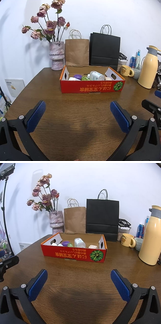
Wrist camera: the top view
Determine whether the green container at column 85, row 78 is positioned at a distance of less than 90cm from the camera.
yes
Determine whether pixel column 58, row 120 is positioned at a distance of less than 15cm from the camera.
no
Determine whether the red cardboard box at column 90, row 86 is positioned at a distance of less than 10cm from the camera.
no
